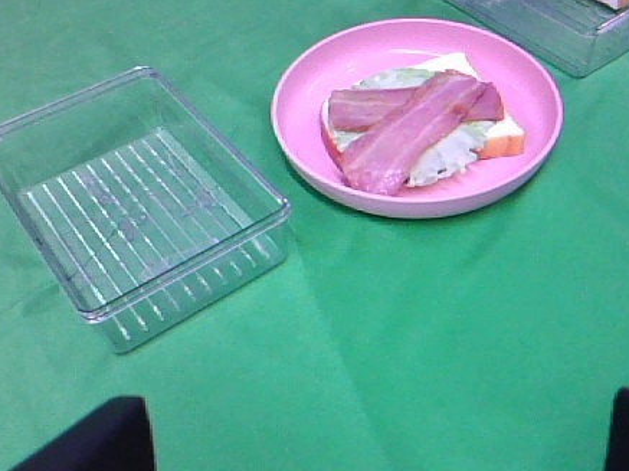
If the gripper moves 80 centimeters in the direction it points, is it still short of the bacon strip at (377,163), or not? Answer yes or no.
No

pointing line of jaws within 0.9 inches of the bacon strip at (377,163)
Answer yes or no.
No

